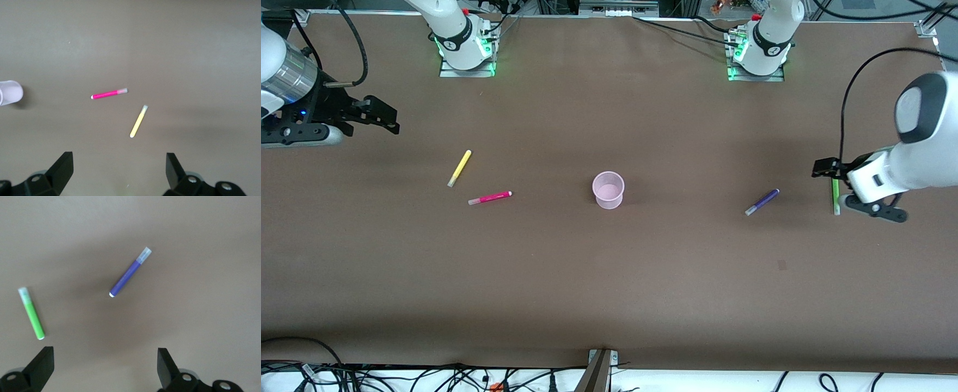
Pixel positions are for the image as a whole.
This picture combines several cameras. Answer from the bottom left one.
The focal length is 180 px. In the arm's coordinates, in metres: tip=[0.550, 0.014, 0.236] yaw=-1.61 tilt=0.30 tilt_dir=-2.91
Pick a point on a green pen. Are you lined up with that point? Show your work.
Green pen: at (31, 313)
Spot straight below the gripper: (103, 274)
Gap right in the image ~ -0.163 m
Gap up in the image ~ -0.081 m
Image right, in the arm's axes = (cos(yaw), sin(yaw)) = (cos(-1.61), sin(-1.61)) = (-0.039, -0.999)
Image up, in the arm's axes = (-sin(yaw), cos(yaw)) = (0.999, -0.039)
Move = gap right * image right + gap up * image up = -0.163 * (-0.039, -0.999) + (-0.081) * (0.999, -0.039) = (-0.075, 0.166) m
Target = tip + move = (0.550, 0.014) + (-0.075, 0.166) = (0.475, 0.180) m
Distance to move = sqrt((-0.075)**2 + 0.166**2) = 0.182 m
Lined up (within 0.02 m)? 0.182 >= 0.02, so no
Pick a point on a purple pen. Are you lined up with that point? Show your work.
Purple pen: at (129, 273)
Spot straight below the gripper: (103, 274)
Gap right in the image ~ 0.055 m
Gap up in the image ~ 0.002 m
Image right, in the arm's axes = (cos(yaw), sin(yaw)) = (cos(-1.61), sin(-1.61)) = (-0.039, -0.999)
Image up, in the arm's axes = (-sin(yaw), cos(yaw)) = (0.999, -0.039)
Move = gap right * image right + gap up * image up = 0.055 * (-0.039, -0.999) + 0.002 * (0.999, -0.039) = (0.000, -0.055) m
Target = tip + move = (0.550, 0.014) + (0.000, -0.055) = (0.550, -0.041) m
Distance to move = sqrt(0.000**2 + (-0.055)**2) = 0.055 m
Lined up (within 0.02 m)? 0.055 >= 0.02, so no
